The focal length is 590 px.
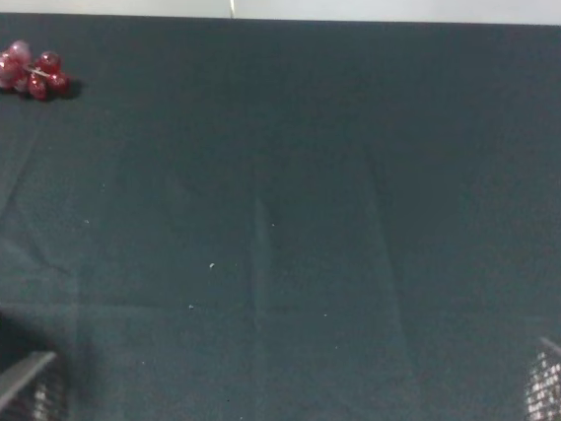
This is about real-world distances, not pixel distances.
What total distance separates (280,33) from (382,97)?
0.469 feet

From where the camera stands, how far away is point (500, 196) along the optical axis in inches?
19.18

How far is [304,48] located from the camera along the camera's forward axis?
24.37 inches

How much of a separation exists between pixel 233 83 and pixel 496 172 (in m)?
0.257

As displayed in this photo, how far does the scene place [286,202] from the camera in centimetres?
48.2

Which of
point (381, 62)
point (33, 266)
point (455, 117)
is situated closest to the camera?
point (33, 266)

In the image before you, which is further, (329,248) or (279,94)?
(279,94)

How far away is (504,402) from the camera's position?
1.228 feet

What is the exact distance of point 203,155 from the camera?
0.518 m

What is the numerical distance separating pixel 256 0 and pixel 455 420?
1.519 feet

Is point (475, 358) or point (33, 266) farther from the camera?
point (33, 266)

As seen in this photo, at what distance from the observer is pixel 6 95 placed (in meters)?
0.570

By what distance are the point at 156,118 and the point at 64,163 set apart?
92 millimetres

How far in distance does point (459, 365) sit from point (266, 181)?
0.208 metres

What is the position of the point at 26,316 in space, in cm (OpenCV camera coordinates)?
(-17.7, 7.4, 41.2)

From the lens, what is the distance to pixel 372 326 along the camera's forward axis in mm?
408

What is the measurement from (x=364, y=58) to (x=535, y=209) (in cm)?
23.2

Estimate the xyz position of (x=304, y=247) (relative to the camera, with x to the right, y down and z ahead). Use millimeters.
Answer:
(18, 29, 452)

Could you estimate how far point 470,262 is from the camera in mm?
444

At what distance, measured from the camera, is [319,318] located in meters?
0.412

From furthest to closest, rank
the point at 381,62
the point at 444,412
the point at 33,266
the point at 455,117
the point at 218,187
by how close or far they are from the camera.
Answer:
the point at 381,62 → the point at 455,117 → the point at 218,187 → the point at 33,266 → the point at 444,412

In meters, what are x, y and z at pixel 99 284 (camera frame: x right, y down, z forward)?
(-0.132, 0.054, 0.430)

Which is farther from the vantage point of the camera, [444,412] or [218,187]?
[218,187]
